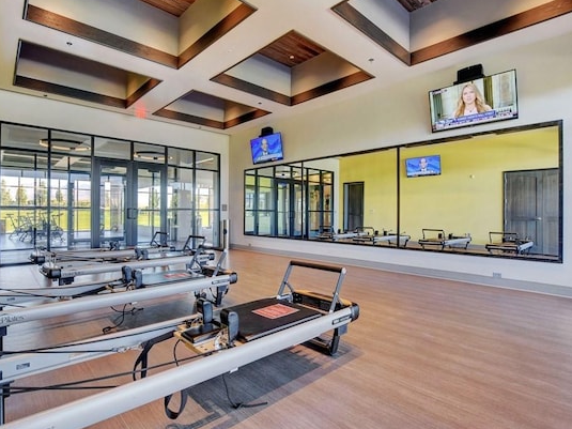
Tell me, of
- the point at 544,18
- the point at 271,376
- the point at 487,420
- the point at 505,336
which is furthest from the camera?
the point at 544,18

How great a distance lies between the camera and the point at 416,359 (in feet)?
8.74

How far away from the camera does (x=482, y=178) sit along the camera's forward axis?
879 cm

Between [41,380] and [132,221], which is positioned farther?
[132,221]

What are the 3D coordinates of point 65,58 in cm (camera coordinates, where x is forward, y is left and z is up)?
(640, 462, 327)

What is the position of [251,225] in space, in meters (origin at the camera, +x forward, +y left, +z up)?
(10.11, 1.12, -0.34)

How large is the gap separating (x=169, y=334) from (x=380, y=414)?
1.41 m

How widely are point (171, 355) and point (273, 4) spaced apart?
13.8 ft

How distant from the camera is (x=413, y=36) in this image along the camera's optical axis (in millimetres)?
5787

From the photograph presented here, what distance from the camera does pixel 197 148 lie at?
9920 millimetres

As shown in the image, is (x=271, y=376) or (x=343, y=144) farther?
(x=343, y=144)

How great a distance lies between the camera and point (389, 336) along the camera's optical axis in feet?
10.3

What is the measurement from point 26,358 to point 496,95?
21.6 feet

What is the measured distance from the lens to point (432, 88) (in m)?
6.10

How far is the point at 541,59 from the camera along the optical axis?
5017 millimetres

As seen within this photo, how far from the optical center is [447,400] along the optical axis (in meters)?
2.11

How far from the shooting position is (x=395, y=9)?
18.1ft

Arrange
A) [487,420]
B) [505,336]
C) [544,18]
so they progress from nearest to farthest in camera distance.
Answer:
1. [487,420]
2. [505,336]
3. [544,18]

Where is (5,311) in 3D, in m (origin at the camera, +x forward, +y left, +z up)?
(2.29, 2.11, -0.73)

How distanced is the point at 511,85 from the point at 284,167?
5.62m

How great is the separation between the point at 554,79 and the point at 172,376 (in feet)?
20.7

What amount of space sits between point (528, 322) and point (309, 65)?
6.34 m
